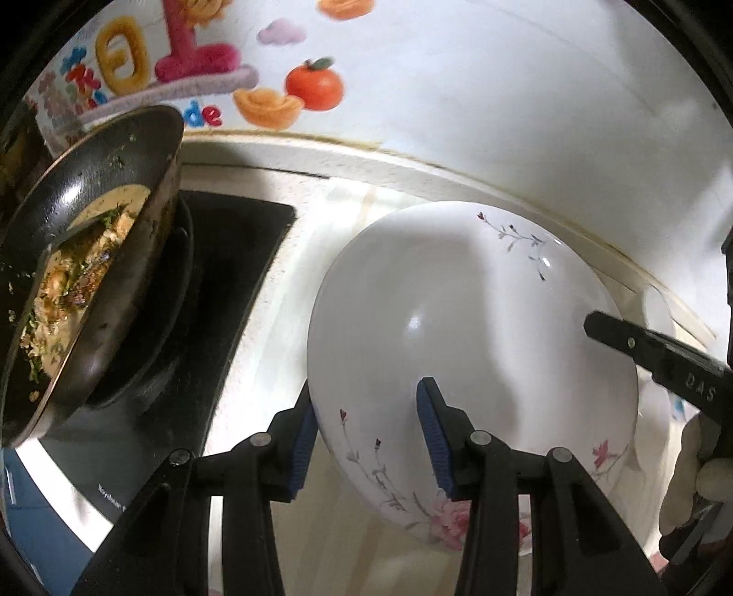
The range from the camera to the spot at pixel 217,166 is 30.5 centimeters.
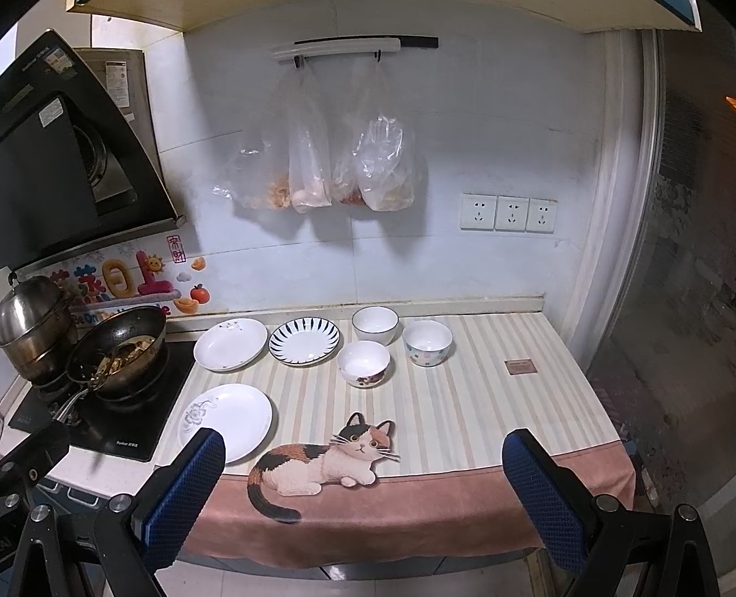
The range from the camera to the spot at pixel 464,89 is 59.5 centimeters.
